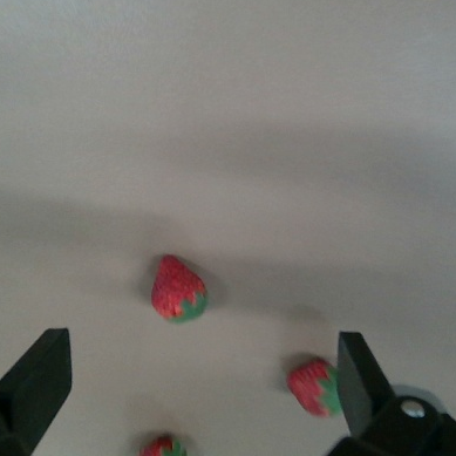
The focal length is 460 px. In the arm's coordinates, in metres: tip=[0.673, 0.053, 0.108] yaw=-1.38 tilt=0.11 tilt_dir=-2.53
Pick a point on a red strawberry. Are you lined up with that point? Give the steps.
Red strawberry: pixel (179, 292)
Going straight down, the gripper lands at: (210, 239)
Error right in the picture ≈ -0.018 m
Error up in the picture ≈ -0.023 m
Picture right, in the arm's axes = (cos(yaw), sin(yaw)) = (cos(-1.38), sin(-1.38)) = (0.190, -0.982)
Picture up, in the arm's axes = (-sin(yaw), cos(yaw)) = (0.982, 0.190)
Move = error right × picture right + error up × picture up = -0.018 × (0.190, -0.982) + (-0.023) × (0.982, 0.190) = (-0.026, 0.013) m
Goal = tip + move = (0.673, 0.053) + (-0.026, 0.013) = (0.647, 0.066) m
Length of the move = √((-0.026)² + 0.013²) = 0.029 m
Lined up (within 0.02 m)? 0.029 ≥ 0.02, so no
